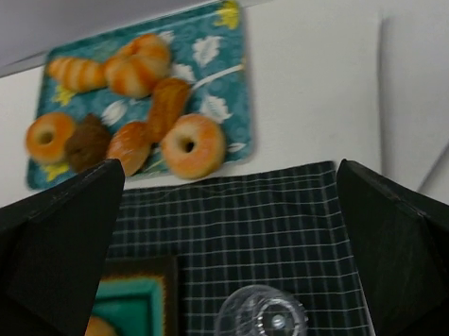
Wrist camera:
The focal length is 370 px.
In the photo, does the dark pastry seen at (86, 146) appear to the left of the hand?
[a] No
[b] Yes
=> b
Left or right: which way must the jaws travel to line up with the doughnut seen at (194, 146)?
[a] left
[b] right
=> a
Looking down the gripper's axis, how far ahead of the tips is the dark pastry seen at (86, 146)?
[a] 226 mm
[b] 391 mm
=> a
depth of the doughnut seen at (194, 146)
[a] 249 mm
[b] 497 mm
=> b
